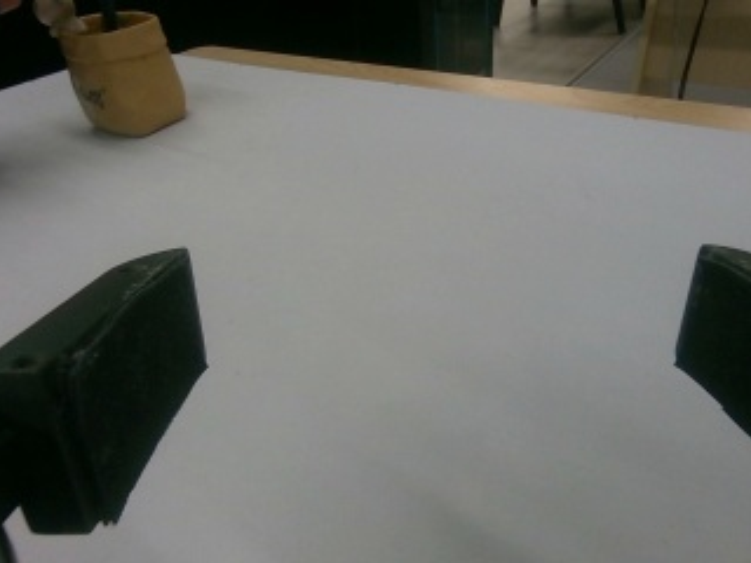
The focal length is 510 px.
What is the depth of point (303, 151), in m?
0.359
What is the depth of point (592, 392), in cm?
18.0
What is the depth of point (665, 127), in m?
0.342
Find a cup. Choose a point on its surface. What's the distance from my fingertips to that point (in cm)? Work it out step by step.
Where the fingertips would meet: at (443, 310), depth ≈ 11.2 cm
Cup: at (123, 76), depth ≈ 37.5 cm
Forward = object depth - fingertip depth = 37.5 - 11.2 = 26.3 cm
Right of the fingertips ≈ -21.6 cm
Down from the fingertips ≈ -15.8 cm
Straight-line distance = √(forward² + right² + down²) = √(26.3² + (-21.6)² + (-15.8)²) = 37.5 cm
